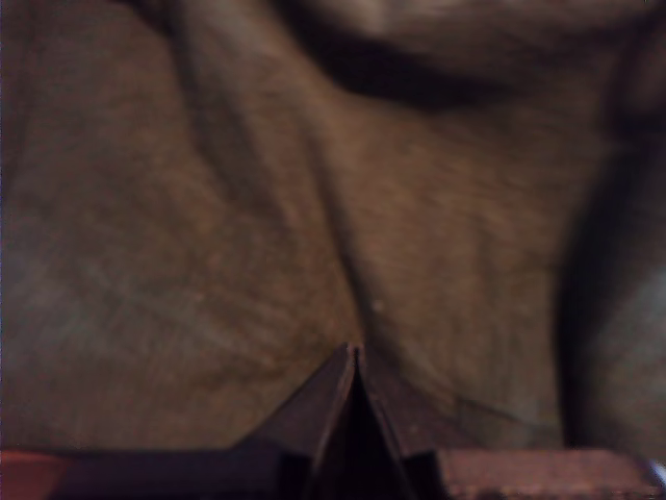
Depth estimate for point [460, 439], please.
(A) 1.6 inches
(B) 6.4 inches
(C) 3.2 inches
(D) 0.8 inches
(C)
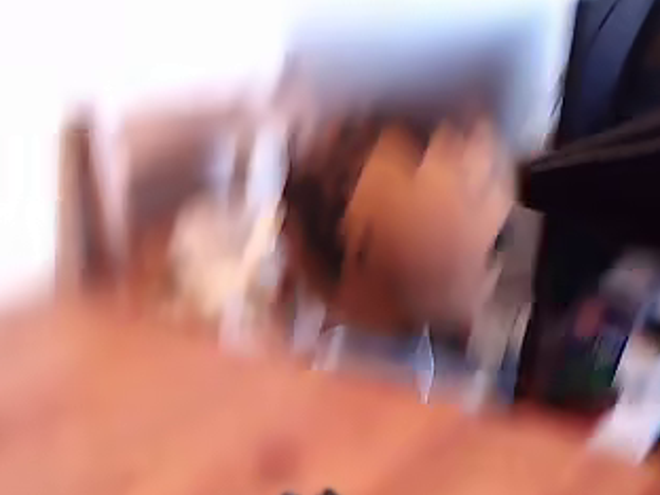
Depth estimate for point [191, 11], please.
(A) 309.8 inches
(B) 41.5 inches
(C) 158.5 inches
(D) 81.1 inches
(B)
